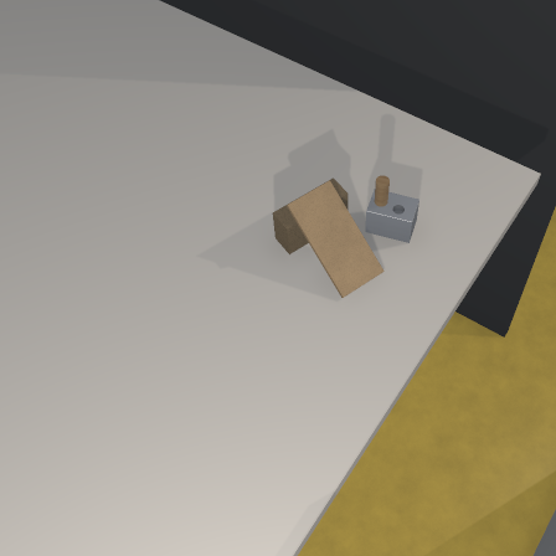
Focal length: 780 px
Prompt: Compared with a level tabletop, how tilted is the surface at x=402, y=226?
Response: Around 89°

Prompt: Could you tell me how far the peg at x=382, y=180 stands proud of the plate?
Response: Around 4.8 cm

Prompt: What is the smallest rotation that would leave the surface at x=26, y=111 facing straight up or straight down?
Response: Around 0°

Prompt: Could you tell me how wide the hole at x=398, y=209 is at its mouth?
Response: Around 1.7 cm

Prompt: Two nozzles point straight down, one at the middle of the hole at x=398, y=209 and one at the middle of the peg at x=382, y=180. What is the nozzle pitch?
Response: Around 3.0 cm

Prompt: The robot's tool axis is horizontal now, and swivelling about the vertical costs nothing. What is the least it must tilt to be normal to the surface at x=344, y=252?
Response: Around 59°

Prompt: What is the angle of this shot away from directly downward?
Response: Around 33°

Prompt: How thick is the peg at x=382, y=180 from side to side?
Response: Around 2.0 cm

